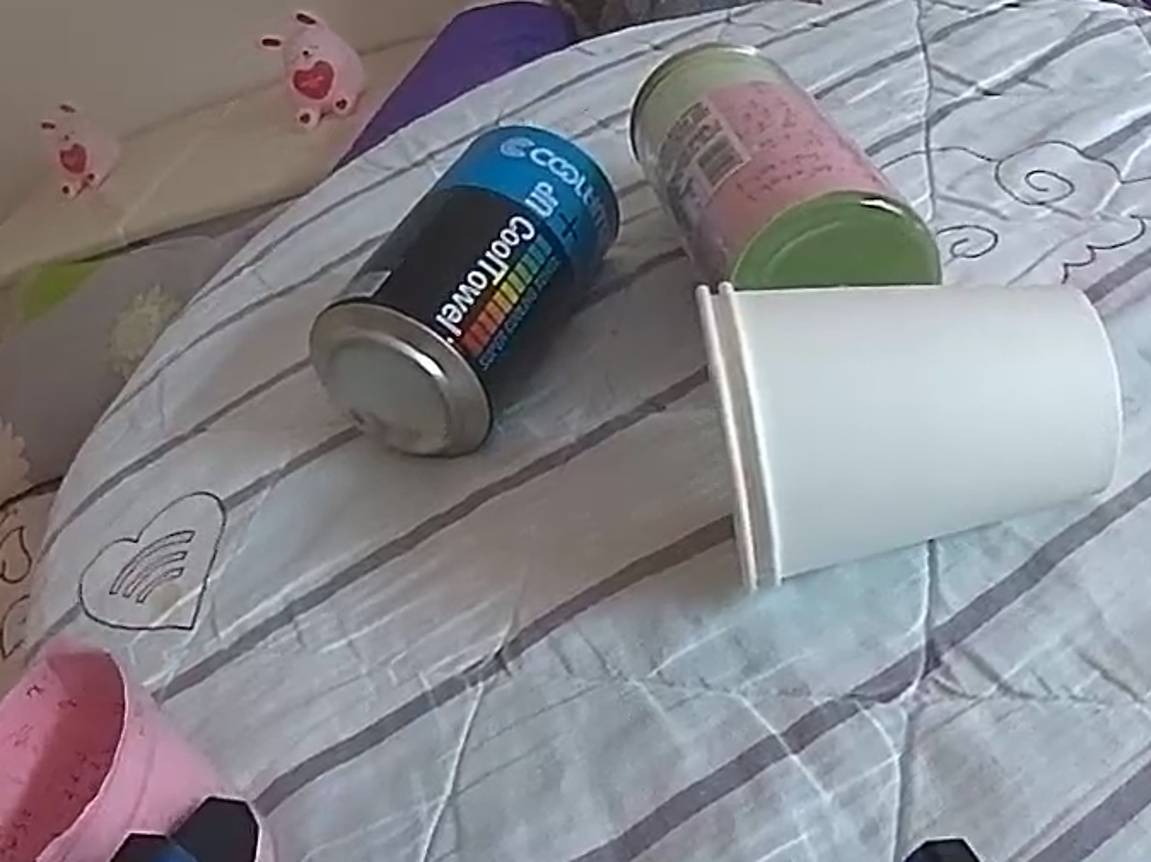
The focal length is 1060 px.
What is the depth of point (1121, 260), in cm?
29.2
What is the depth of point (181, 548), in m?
0.354
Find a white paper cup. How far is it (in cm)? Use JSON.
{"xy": [878, 415], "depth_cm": 21.4}
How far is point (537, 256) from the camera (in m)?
0.329
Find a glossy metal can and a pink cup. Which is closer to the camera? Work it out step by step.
Glossy metal can: at (489, 260), depth ≈ 31.7 cm
Pink cup: at (70, 768), depth ≈ 24.0 cm
Depths: 24.0 < 31.7
Closer: pink cup
